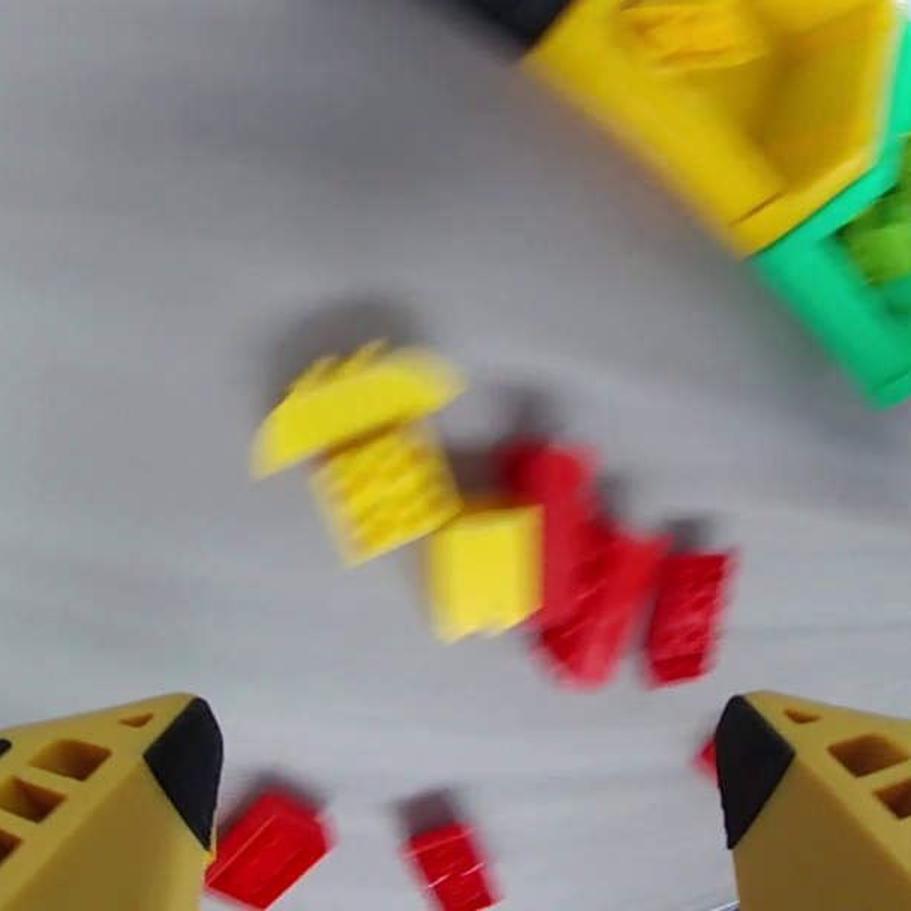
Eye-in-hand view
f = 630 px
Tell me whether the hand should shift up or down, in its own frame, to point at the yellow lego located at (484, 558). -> down
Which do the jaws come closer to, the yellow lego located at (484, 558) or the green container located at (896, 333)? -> the yellow lego
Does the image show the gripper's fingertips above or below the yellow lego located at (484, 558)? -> below
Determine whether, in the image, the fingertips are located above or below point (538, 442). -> below
